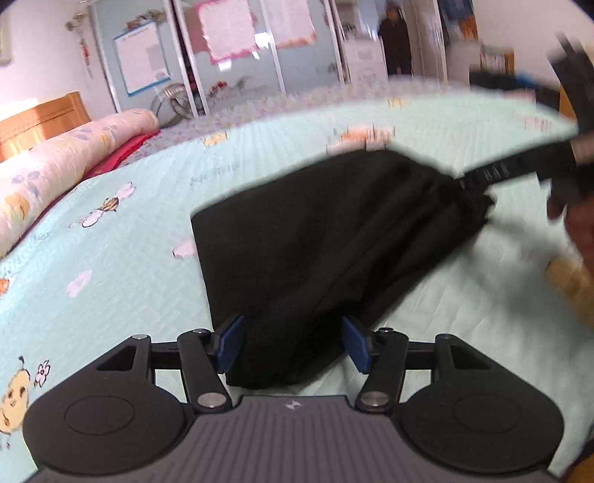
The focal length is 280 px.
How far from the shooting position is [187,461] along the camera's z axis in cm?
3.9

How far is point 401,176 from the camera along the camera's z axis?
249 millimetres

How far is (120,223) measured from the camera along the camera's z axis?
41.4 cm

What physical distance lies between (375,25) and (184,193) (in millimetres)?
3266

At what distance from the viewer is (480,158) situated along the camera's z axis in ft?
1.13

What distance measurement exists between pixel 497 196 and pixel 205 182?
1.498 ft

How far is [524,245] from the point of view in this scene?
0.19 m

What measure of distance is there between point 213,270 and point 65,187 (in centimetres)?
82.9

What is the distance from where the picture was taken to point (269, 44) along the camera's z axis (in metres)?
1.81

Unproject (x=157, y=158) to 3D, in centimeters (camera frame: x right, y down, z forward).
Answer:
(-39.9, -27.9, 71.8)

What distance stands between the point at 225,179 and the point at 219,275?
286 mm

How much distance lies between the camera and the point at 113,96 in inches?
69.62

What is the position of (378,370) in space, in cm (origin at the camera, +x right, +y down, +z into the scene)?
(2.5, 3.5, 7.3)

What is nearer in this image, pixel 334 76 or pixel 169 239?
pixel 169 239

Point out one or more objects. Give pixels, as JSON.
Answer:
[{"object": "long floral bolster", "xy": [56, 171]}, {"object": "wooden headboard", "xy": [41, 119]}]

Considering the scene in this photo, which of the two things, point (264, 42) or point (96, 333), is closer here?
point (96, 333)

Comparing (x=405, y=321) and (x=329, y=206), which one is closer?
(x=405, y=321)

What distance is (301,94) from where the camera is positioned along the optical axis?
119.6cm
